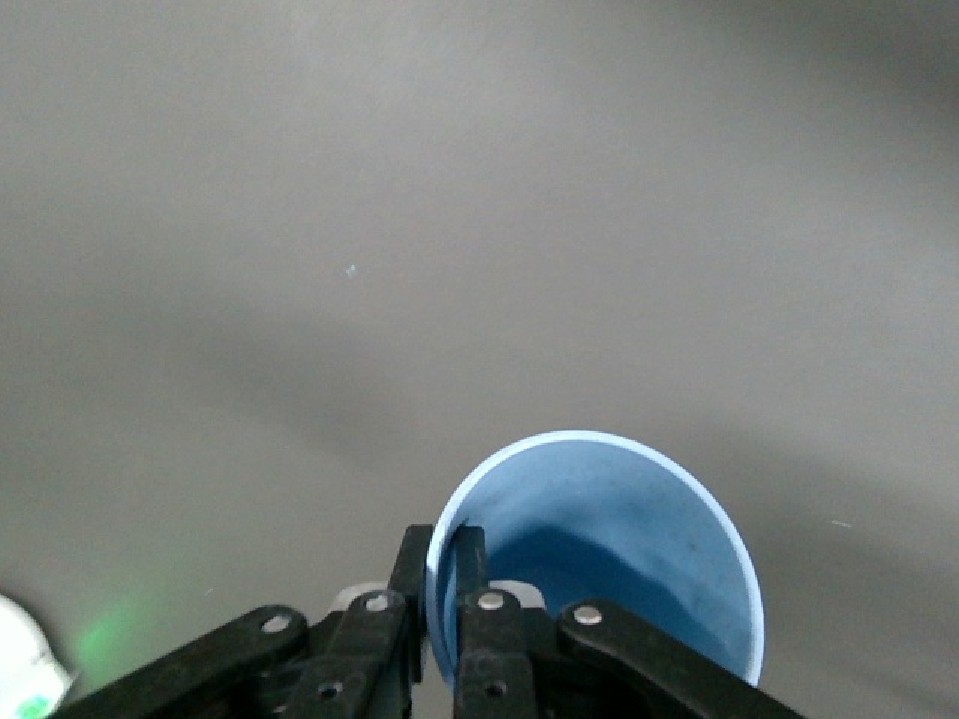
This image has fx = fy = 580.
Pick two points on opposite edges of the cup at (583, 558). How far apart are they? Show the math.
True span ≈ 8.4 cm
Opposite edges: (427, 559), (749, 557)
Apparent span = √((749 − 427)² + (559 − 557)²) = 322 px
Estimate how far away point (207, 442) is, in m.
0.526
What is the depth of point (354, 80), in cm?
44.3
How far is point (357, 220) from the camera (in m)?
0.466
